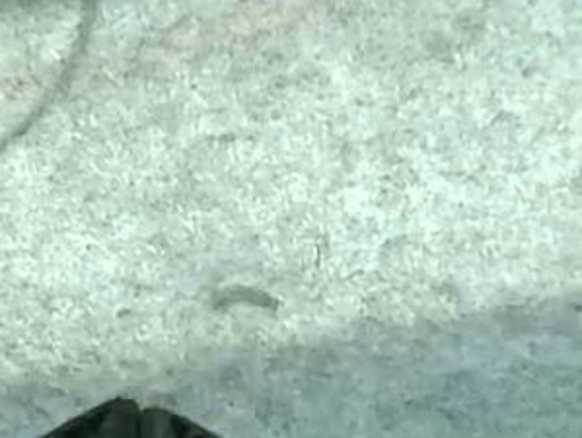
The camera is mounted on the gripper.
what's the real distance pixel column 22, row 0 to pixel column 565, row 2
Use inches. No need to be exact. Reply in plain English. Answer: The distance separating pixel column 22, row 0 and pixel column 565, row 2 is roughly 5 in.
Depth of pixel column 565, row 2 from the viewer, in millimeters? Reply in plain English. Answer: Pixel column 565, row 2 lies at roughly 193 mm from the camera.
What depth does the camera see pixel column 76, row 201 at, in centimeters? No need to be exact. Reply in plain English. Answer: The camera sees pixel column 76, row 201 at a depth of 17 cm.
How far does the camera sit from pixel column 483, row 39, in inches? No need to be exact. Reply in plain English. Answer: Pixel column 483, row 39 sits 7 in from the camera.
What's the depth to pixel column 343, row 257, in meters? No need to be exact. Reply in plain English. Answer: Pixel column 343, row 257 lies at roughly 0.17 m from the camera.
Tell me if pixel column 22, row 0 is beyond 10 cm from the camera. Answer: yes
